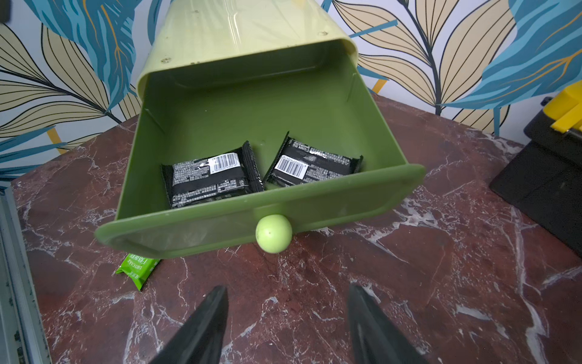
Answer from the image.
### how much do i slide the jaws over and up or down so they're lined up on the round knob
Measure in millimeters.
Left by 9 mm, up by 5 mm

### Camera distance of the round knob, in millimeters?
124 mm

